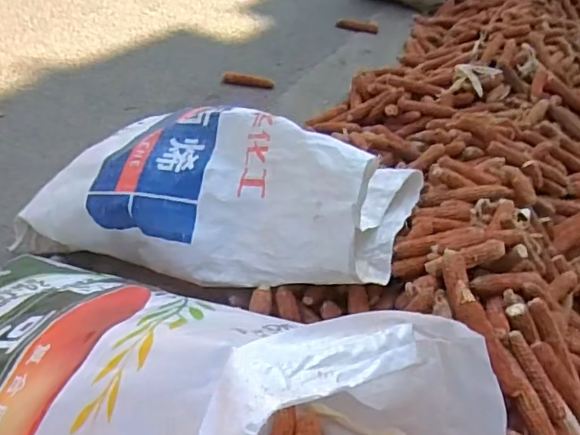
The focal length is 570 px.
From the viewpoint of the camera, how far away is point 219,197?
3.036 ft

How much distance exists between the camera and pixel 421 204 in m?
1.109

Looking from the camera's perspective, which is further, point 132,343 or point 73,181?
point 73,181

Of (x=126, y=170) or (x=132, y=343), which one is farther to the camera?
(x=126, y=170)

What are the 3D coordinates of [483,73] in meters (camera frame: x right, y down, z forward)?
(0.527, -0.392, 1.558)

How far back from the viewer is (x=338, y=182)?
78.6 cm

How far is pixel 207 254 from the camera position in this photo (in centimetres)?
92.4

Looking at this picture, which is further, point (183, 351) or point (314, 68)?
point (314, 68)

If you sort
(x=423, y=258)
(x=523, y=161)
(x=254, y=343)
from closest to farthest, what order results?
(x=254, y=343) < (x=423, y=258) < (x=523, y=161)

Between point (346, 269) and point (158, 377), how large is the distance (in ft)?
1.292

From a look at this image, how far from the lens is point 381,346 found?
48.9cm

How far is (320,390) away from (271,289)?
0.476 meters

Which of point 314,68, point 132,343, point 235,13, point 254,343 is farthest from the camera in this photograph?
point 235,13

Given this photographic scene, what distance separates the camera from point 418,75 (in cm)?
170.3

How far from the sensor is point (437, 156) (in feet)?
4.159

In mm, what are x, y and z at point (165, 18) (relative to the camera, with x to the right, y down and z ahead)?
(-439, -703, 2015)

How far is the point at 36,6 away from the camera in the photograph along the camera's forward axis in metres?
1.929

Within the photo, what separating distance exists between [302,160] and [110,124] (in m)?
0.829

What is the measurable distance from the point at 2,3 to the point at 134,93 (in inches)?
26.84

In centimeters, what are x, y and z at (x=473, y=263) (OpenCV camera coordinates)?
(29.0, 7.2, 90.3)

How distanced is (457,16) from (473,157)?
105.8 cm

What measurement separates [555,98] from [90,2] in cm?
157.0

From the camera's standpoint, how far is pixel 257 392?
0.367 meters
